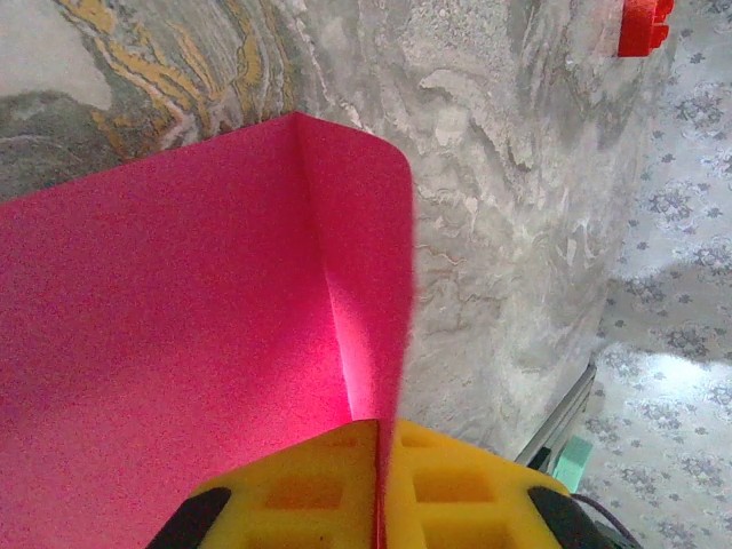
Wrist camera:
more remote of the spot at (413, 172) and the red block at pixel (641, 25) ... The red block at pixel (641, 25)
the spot at (28, 288) vs the paper at pixel (195, 343) nearer camera ... The spot at (28, 288)
dist the spot at (28, 288) to the spot at (413, 172) ... 11.8 centimeters
